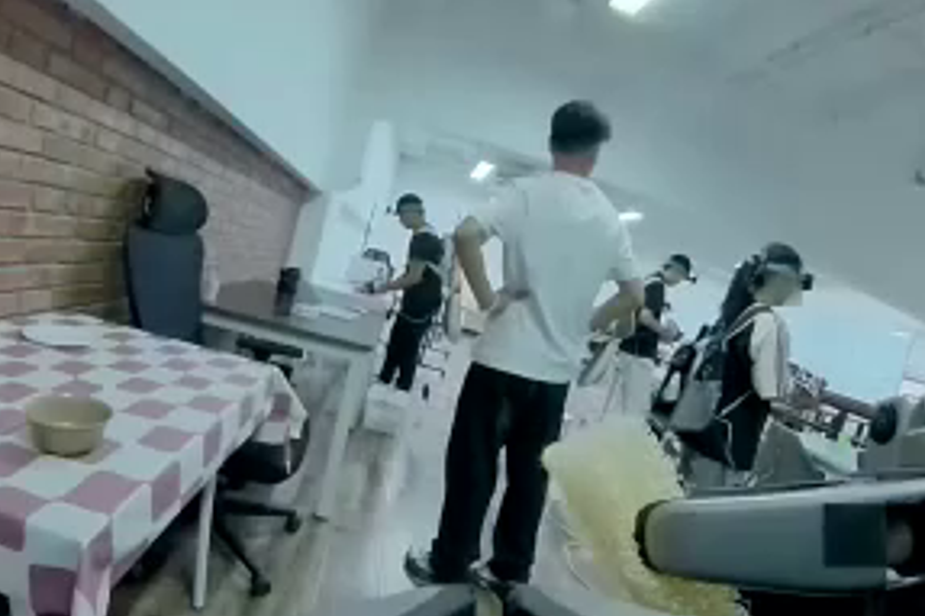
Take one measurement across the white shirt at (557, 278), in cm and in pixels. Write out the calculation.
Actual size ≈ 71.4 cm
Edges: (557, 172), (557, 382)
Size in the image = 382 − 172 = 210 px
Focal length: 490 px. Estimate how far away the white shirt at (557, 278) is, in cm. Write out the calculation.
Depth = focal length × actual size ÷ size in the image = 490 × 71.4 ÷ 210 = 166.6 cm
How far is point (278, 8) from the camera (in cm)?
156.4
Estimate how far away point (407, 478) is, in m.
2.687
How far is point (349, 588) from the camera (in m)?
1.592
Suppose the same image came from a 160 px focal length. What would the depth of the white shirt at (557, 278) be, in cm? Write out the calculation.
Depth = focal length × actual size ÷ size in the image = 160 × 71.4 ÷ 210 = 54.4 cm
